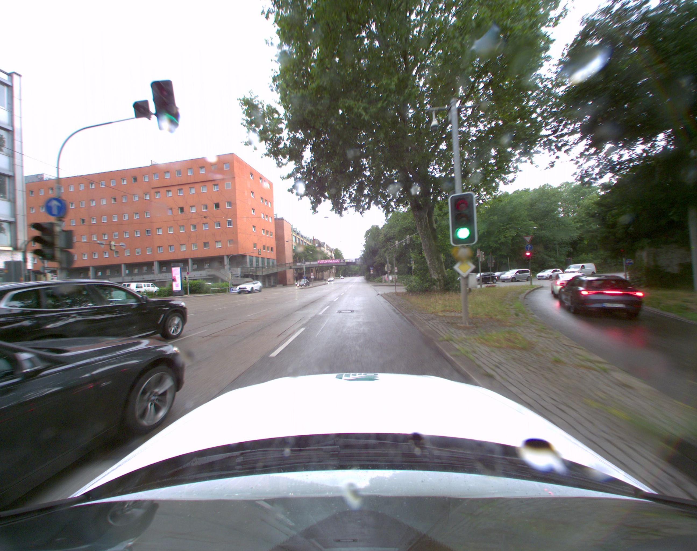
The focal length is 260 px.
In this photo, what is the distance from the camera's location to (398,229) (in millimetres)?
50020

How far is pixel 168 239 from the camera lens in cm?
5567

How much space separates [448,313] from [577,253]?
72.4 meters

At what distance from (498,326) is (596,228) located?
2124 cm

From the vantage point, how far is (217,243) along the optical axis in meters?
54.2

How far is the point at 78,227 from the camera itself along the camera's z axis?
5925 cm

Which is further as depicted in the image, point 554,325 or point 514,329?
point 554,325

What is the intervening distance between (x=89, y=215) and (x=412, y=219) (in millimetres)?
75132

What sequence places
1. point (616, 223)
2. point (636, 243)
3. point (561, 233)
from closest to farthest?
1. point (636, 243)
2. point (616, 223)
3. point (561, 233)

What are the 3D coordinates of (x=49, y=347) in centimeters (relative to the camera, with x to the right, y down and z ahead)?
(-276, 66, 237)

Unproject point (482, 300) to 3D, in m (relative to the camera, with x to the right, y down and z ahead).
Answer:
(5.79, 1.17, 11.68)

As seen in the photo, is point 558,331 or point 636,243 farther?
point 636,243

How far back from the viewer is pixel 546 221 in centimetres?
5316

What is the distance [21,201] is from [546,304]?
120 ft

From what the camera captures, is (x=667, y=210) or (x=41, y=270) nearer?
(x=667, y=210)

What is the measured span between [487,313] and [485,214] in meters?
52.0

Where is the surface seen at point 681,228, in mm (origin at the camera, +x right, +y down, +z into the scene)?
(19906, -2752, 15842)

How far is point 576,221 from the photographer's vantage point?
61773 mm

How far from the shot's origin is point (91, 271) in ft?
194

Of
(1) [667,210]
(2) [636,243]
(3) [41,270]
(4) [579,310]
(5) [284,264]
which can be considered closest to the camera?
(4) [579,310]

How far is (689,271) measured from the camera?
14309 millimetres

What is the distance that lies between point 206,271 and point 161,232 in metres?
15.6

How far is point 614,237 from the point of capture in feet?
59.1
